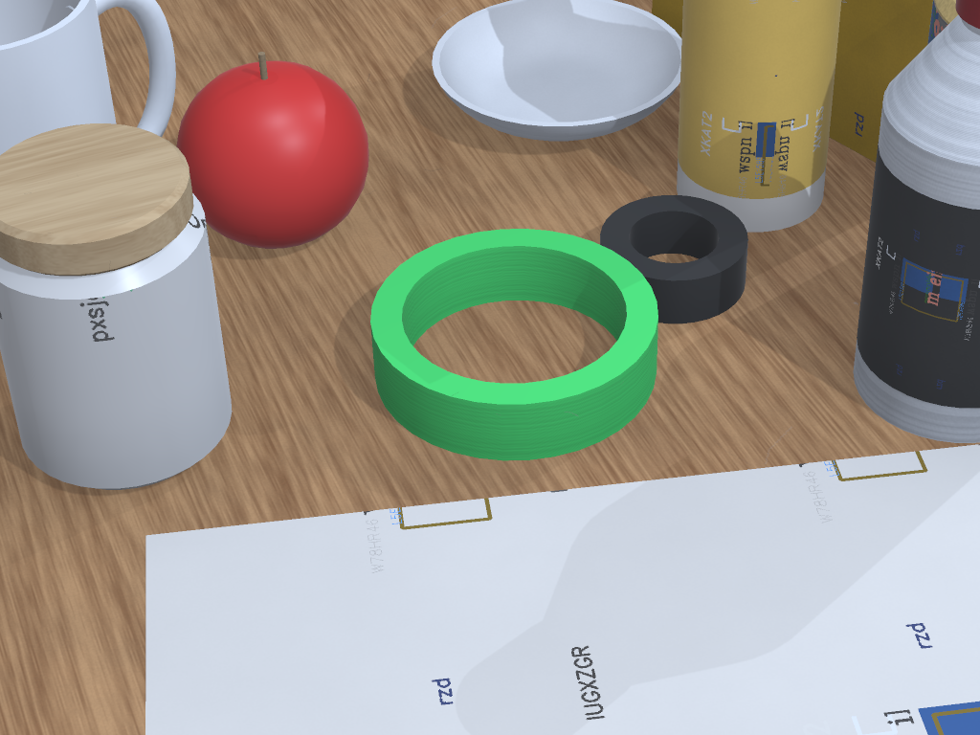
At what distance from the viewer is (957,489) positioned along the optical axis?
2.122ft

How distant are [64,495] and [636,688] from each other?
0.656 feet

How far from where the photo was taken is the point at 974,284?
24.56 inches

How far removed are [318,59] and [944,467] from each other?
34.5 cm

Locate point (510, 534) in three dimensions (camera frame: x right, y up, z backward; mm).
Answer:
(6, -52, -636)

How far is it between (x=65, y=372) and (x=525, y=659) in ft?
0.542

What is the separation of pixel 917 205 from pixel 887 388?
7.4cm

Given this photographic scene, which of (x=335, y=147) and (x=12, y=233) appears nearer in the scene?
(x=12, y=233)

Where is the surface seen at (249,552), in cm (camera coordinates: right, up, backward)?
(-7.5, -5.8, -63.3)

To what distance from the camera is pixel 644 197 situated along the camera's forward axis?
77.9 centimetres

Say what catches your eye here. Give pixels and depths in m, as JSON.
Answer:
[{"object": "bowl", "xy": [559, 67], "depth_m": 0.847}, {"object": "jar", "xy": [108, 307], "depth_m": 0.605}]

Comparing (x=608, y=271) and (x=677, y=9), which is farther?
(x=677, y=9)

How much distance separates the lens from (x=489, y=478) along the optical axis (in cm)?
65.7

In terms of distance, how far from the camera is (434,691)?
1.925ft

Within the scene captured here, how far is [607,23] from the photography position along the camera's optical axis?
2.798 feet

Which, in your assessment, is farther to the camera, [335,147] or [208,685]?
[335,147]

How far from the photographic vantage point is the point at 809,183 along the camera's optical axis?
0.754 m

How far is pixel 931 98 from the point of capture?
605 mm
